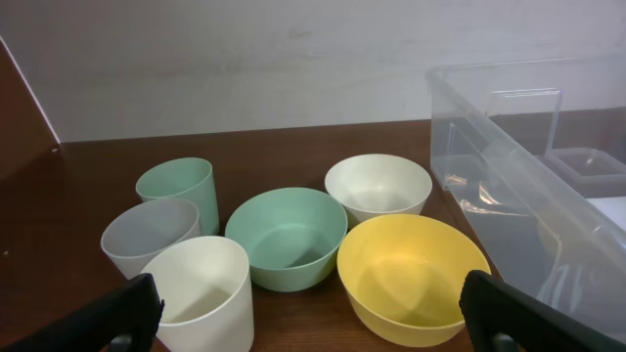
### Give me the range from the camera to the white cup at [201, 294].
26.2 centimeters

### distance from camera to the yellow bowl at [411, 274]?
30.2 centimeters

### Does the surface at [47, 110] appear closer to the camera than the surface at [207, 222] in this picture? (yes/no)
no

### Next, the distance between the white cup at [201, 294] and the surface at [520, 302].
24.7 centimeters

